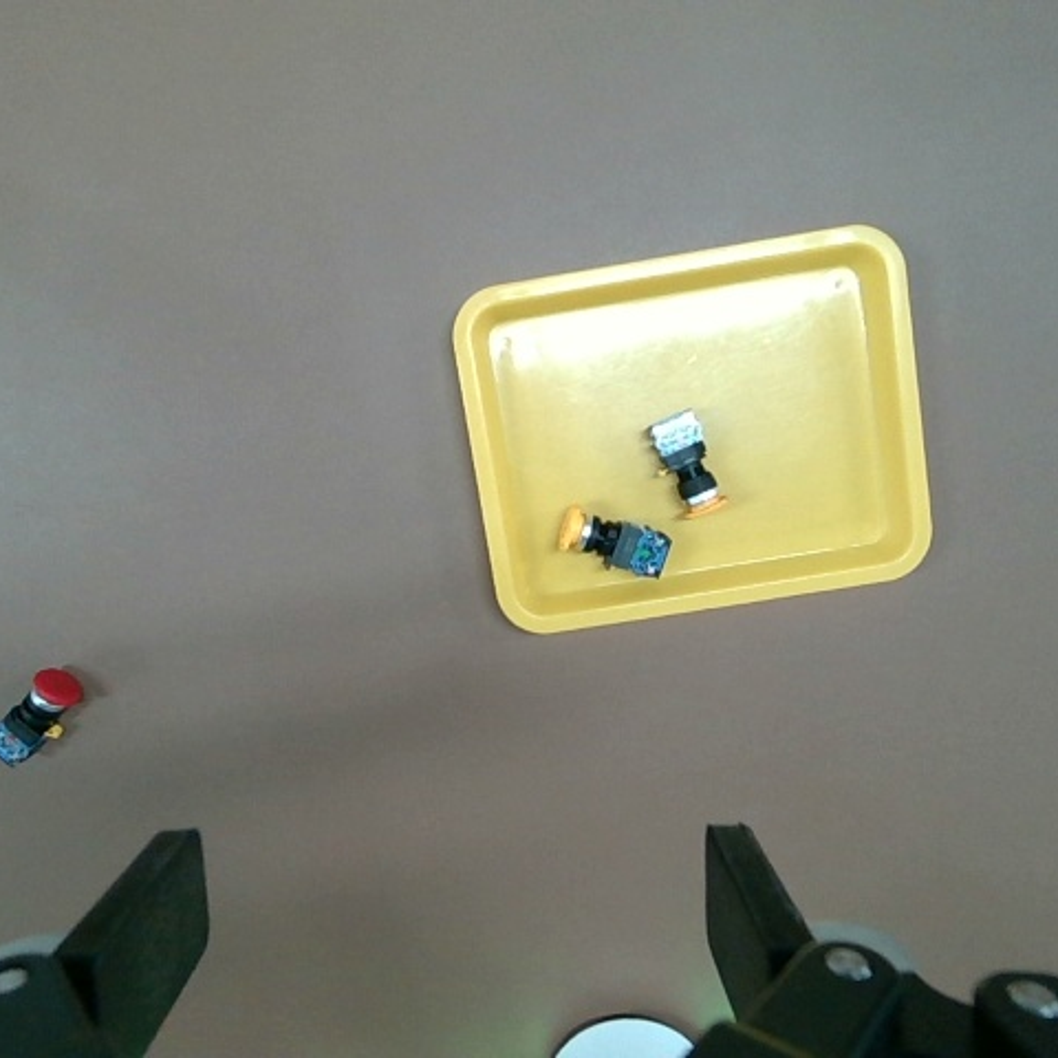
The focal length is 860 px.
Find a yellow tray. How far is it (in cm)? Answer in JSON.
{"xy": [794, 351], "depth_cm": 64.8}
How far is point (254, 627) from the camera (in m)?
0.693
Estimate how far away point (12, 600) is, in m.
0.696
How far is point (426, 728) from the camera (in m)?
0.701
